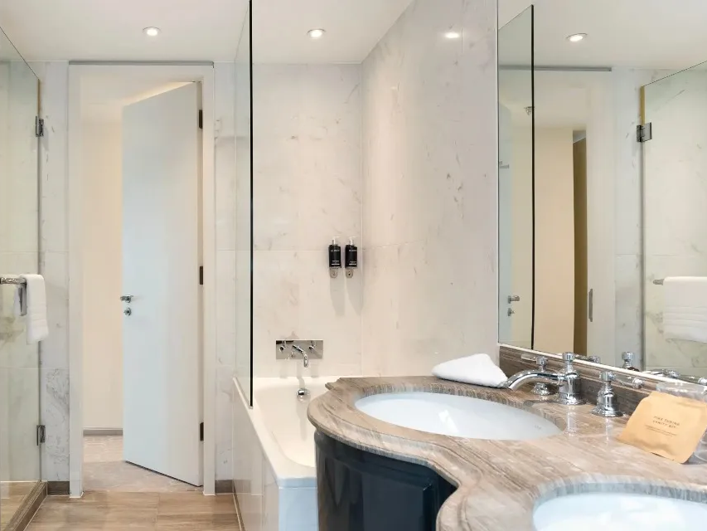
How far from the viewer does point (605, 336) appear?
58.1 inches

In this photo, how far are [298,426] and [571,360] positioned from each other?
2.02 meters

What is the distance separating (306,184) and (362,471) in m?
2.53

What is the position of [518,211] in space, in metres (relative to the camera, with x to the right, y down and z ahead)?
(0.48, -0.16, 1.89)

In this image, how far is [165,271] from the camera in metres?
3.69

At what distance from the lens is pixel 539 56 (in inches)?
68.8

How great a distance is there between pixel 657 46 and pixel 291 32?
7.01ft

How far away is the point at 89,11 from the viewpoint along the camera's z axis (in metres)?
2.81

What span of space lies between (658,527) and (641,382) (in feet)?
1.57

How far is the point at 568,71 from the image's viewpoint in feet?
5.26

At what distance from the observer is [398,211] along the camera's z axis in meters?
2.90

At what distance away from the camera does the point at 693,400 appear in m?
1.10

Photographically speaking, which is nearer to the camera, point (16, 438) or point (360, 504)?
point (360, 504)

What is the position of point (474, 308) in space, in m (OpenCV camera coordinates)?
(0.41, 0.14, 2.16)

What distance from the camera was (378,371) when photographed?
325 cm

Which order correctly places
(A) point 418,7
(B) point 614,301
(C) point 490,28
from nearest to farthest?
(B) point 614,301, (C) point 490,28, (A) point 418,7

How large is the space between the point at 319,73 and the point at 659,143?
2.55 meters

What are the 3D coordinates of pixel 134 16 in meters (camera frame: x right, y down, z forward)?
(-0.97, -1.11, 2.86)

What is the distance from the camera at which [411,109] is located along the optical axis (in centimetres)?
270

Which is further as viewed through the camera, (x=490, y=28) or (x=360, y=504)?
(x=490, y=28)

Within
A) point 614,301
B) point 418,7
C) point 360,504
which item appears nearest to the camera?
point 360,504

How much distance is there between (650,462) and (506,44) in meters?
1.34

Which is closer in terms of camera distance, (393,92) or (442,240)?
(442,240)
